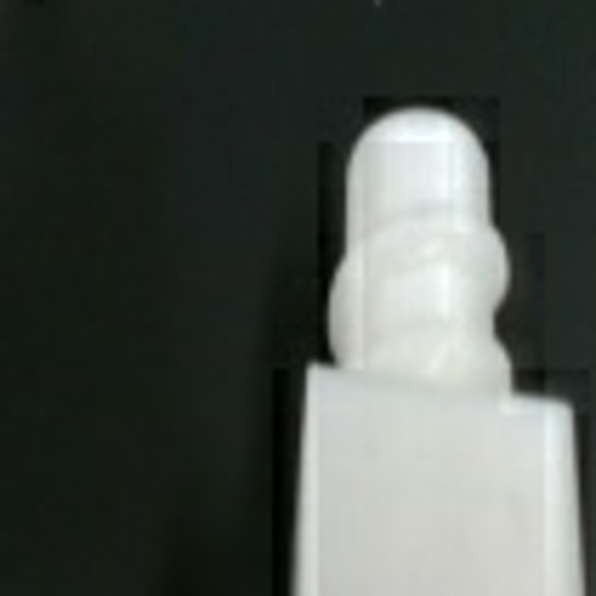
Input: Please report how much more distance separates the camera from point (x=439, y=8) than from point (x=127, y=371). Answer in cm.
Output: about 2.1 centimeters
